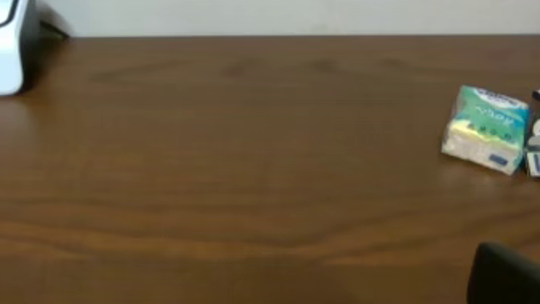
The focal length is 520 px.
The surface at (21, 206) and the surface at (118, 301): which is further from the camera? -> the surface at (21, 206)
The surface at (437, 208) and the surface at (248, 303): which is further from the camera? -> the surface at (437, 208)
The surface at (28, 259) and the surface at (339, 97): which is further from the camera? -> the surface at (339, 97)
